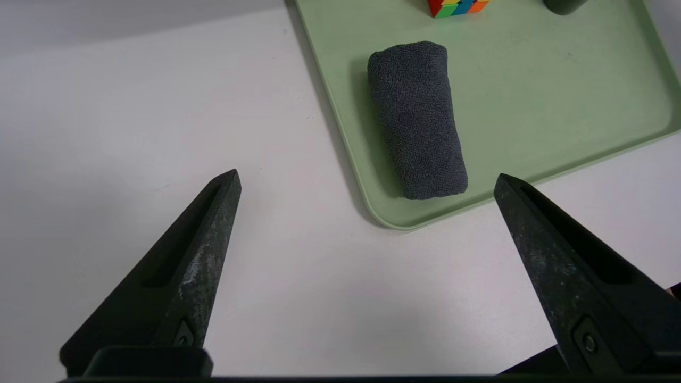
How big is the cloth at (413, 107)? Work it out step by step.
Actual size ≈ 12.6 cm
Endpoints: (403, 44), (429, 199)
Size in the image = √((429 - 403)² + (199 - 44)²) = 157 px
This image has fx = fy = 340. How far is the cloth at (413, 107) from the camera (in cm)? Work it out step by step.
Distance = focal length · actual size / size in the image = 340 · 12.6 / 157 = 27.3 cm
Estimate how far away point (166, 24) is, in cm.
28.7
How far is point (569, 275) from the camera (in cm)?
8.1
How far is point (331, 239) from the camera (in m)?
0.283
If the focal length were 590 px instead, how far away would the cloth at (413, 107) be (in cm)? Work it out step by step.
Distance = focal length · actual size / size in the image = 590 · 12.6 / 157 = 47.4 cm
